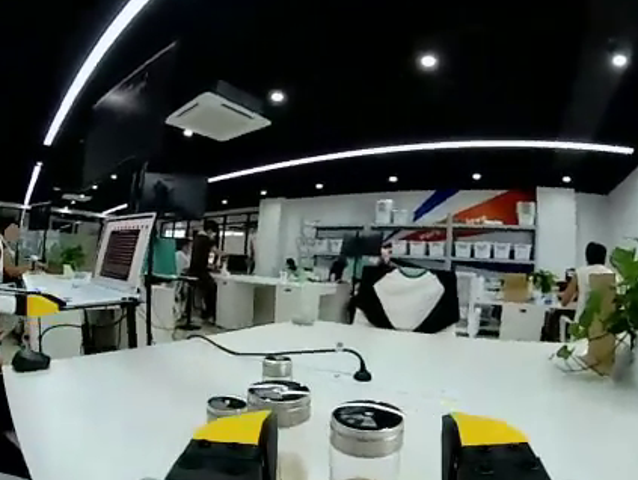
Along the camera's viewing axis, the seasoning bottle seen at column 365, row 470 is 0.2 m out.
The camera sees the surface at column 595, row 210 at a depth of 3.7 m.
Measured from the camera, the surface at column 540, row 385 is 0.5 m away.
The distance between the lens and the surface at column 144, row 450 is 0.3 m.
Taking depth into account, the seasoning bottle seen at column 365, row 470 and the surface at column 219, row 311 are 4.2 m apart.
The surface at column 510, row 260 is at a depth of 4.2 m.
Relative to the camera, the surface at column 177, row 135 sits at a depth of 4.1 m.
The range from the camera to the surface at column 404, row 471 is 0.3 m.
